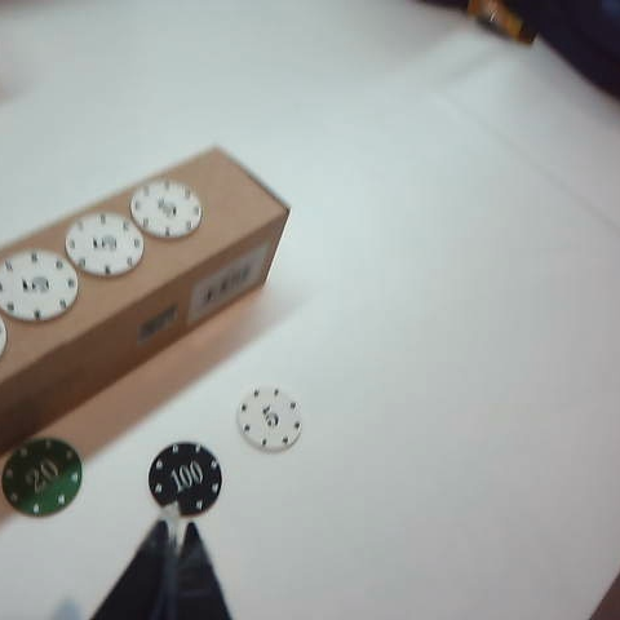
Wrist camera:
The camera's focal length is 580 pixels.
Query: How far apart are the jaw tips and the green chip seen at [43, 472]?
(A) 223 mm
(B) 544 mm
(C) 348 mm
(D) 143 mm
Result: (A) 223 mm
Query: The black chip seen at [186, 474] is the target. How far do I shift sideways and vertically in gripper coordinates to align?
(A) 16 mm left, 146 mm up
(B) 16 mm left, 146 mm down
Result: (B) 16 mm left, 146 mm down
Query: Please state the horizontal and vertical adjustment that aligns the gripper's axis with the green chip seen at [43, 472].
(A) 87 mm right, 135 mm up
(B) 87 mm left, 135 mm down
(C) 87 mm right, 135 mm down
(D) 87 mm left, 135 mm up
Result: (B) 87 mm left, 135 mm down
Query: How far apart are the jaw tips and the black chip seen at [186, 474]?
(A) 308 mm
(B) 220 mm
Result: (B) 220 mm
